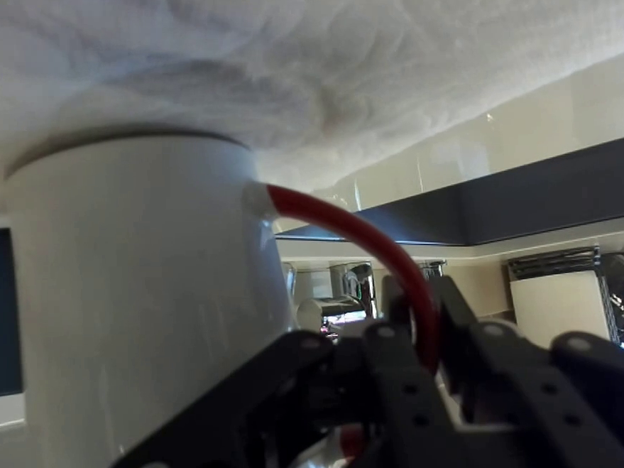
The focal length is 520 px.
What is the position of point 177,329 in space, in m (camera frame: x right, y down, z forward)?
(-0.032, 0.023, 0.125)

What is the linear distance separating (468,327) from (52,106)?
10.8 cm

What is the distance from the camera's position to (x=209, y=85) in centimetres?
11.1

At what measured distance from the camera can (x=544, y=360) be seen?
11.7cm

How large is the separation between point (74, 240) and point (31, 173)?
0.074 feet

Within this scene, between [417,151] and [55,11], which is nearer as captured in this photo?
[55,11]

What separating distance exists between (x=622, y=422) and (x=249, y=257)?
9.3cm

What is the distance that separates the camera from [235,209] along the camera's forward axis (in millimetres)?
140

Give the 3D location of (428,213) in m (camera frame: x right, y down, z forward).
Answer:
(0.160, -0.028, 0.713)

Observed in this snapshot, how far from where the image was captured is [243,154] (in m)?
0.149

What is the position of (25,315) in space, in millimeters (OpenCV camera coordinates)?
(-73, 21, 134)

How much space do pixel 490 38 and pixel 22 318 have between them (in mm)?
131

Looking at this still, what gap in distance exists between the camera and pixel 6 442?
0.387 m

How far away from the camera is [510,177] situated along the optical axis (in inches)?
30.04

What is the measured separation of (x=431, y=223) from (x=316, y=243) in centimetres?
25.2

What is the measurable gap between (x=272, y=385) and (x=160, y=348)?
34 millimetres

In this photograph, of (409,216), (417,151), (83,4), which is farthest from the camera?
(409,216)

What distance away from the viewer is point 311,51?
0.103m

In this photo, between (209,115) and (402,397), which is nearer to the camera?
(402,397)

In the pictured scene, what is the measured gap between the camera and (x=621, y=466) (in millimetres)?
73

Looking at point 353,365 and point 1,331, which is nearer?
point 353,365

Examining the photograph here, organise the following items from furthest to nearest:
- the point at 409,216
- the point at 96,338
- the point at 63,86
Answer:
1. the point at 409,216
2. the point at 96,338
3. the point at 63,86

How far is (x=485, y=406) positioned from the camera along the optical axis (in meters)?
0.116
